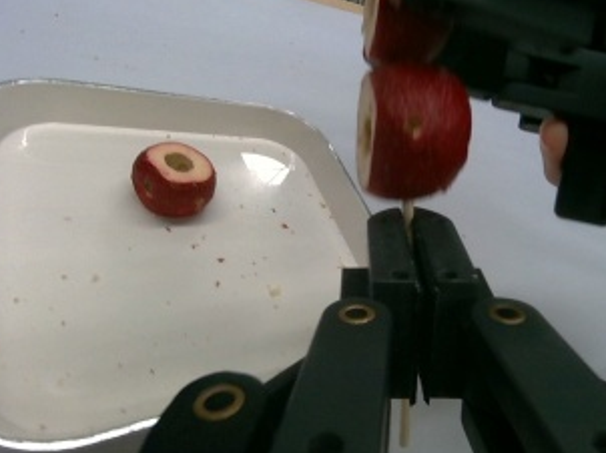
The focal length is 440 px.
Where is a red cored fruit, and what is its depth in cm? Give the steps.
Location: (173, 175)
Edge pixels: (133, 180), (215, 180)
Size in the image = 215 - 133 = 82 px
True size ≈ 3.0 cm
Depth = focal length · true size / size in the image = 440 · 3.0 / 82 = 16.1 cm
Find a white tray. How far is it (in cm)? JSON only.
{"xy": [109, 301], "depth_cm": 14.4}
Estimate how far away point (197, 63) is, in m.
0.271
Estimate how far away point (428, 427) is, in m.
0.167
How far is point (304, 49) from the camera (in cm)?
35.4
